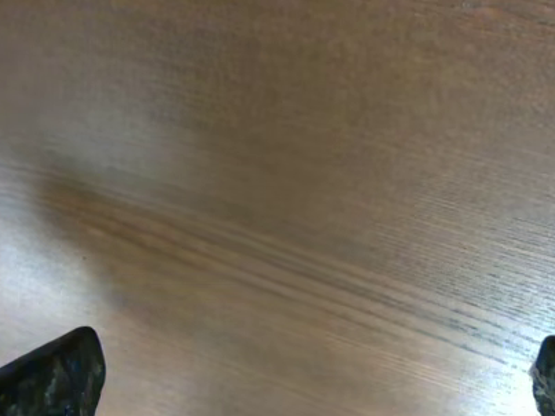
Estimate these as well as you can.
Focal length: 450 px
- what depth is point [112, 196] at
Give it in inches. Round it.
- Approximately 11 in
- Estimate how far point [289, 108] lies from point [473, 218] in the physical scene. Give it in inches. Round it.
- Approximately 4 in
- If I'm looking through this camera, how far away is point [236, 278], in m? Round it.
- Approximately 0.27 m
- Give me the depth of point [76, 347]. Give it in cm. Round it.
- Approximately 9 cm
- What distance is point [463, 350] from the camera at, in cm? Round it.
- Approximately 24 cm
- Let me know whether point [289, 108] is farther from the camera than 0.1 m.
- Yes
